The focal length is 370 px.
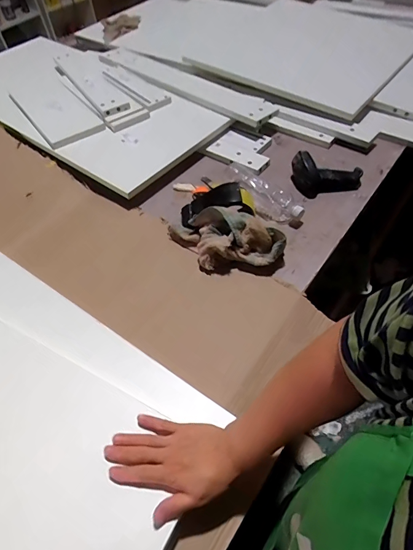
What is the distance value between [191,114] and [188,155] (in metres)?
0.13

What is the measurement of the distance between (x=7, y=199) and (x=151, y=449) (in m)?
0.72

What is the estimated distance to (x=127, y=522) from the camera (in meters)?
0.62

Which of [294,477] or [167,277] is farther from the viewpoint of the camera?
[294,477]

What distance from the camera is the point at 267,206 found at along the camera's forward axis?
0.83 metres

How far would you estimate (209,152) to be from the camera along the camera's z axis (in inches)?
39.31

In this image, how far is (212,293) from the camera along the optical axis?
71.1 cm

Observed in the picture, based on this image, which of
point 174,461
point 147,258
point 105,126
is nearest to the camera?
point 174,461

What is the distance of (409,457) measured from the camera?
207 millimetres

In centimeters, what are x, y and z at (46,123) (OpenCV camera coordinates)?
(-44.9, -42.6, 103.1)

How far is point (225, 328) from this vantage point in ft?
2.21

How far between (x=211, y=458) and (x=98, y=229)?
0.57 meters

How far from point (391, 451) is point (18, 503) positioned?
1.970 feet

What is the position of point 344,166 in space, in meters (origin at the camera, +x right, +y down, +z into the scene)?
(0.365, -0.287, 0.973)

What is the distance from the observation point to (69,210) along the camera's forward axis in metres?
0.89

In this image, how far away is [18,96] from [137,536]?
119.5 centimetres

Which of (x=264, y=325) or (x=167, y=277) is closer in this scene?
(x=264, y=325)

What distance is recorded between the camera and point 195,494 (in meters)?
0.44

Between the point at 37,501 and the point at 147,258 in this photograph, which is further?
the point at 147,258

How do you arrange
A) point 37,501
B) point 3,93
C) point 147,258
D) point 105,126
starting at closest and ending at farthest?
point 37,501
point 147,258
point 105,126
point 3,93

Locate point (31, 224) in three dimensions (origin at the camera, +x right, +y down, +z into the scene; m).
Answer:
(-0.415, -0.120, 0.869)

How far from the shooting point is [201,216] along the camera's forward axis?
0.76 meters

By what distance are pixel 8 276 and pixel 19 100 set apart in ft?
2.23
